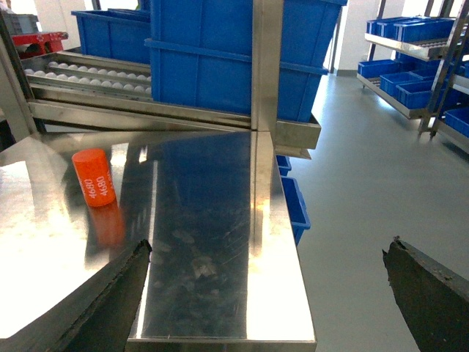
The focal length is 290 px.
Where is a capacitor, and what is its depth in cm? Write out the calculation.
Location: (94, 177)
Opposite edges: (79, 182), (110, 173)
Apparent size = sqrt((110 - 79)^2 + (182 - 173)^2) = 32 px
Actual size: about 4.7 cm
Distance from the camera = focal length * actual size / apparent size = 290 * 4.7 / 32 = 42.6 cm
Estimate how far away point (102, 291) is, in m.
0.076
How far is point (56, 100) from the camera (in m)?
0.773
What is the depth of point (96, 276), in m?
0.082
